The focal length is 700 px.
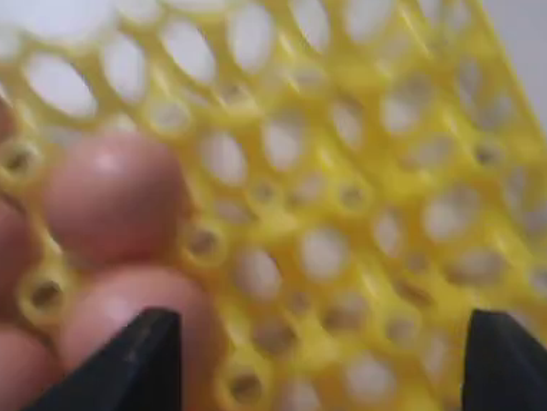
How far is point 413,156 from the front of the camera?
268 mm

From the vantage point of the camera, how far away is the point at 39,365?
0.694ft

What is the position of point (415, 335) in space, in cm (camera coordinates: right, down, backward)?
(4.5, 4.1, -22.3)

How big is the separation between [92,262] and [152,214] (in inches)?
0.98

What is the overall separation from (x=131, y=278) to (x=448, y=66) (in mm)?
132

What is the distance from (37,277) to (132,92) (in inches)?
3.86

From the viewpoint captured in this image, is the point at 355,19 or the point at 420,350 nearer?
the point at 420,350

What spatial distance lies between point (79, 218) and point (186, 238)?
0.109 ft

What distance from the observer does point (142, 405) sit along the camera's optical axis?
9.7 cm

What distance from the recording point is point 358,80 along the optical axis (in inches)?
9.98

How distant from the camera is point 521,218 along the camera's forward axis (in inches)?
10.41

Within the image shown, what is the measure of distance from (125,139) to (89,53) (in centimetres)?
5.4

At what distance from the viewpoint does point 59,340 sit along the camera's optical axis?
8.34 inches

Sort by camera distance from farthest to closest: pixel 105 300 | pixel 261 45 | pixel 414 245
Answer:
pixel 261 45 → pixel 414 245 → pixel 105 300

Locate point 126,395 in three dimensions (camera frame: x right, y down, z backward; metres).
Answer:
(-0.018, 0.023, -0.090)

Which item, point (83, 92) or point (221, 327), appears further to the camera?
point (83, 92)

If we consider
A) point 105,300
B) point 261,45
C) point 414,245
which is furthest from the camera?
point 261,45

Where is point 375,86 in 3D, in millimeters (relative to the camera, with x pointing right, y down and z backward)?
(37, -43, -253)

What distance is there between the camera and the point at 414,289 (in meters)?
0.243

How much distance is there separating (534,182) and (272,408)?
0.122 meters

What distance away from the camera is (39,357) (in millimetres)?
213

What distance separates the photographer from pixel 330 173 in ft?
0.812
